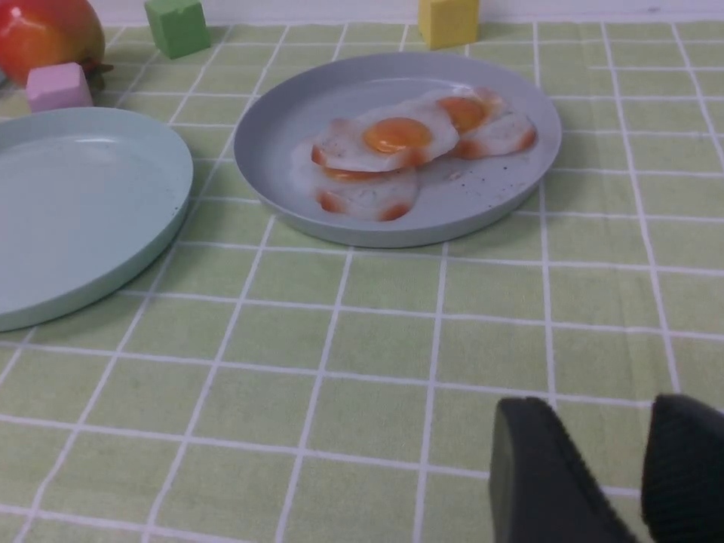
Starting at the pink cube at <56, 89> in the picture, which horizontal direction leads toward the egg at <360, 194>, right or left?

right

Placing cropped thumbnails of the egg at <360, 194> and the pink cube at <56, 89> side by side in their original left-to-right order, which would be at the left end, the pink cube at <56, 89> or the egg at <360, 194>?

the pink cube

